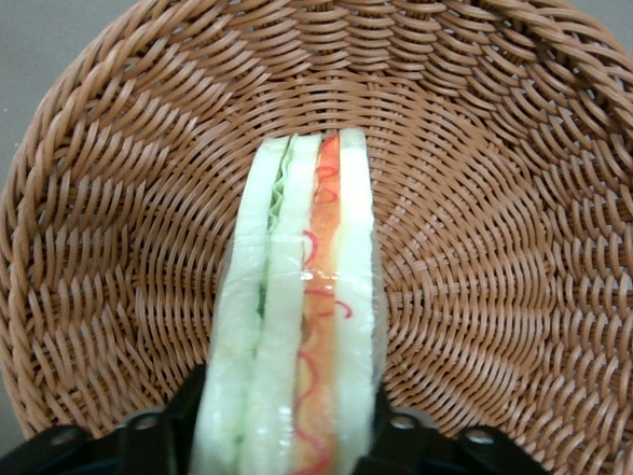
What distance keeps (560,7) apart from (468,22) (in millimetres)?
32

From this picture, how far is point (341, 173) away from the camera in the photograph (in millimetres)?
163

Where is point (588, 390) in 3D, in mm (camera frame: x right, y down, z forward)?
(128, 72, 193)

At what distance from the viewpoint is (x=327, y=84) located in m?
0.199

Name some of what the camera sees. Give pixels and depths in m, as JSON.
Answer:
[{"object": "sandwich", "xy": [297, 331], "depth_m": 0.127}, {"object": "basket", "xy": [534, 224], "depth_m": 0.205}]

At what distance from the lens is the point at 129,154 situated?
189mm

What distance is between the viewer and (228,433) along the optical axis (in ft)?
0.377

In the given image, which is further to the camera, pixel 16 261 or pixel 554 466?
pixel 554 466

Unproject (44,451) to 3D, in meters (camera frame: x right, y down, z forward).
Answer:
(-0.066, 0.052, 0.099)

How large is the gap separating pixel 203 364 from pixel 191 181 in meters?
0.093

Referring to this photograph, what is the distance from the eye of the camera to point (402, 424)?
111mm

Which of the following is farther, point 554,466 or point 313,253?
point 554,466

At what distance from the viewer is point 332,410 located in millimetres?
117

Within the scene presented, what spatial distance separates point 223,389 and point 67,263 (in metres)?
0.111

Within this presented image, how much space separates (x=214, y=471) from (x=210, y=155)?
140 millimetres

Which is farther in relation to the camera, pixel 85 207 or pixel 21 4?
pixel 21 4

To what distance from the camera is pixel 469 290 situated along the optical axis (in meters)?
0.206

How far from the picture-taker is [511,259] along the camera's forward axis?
203mm
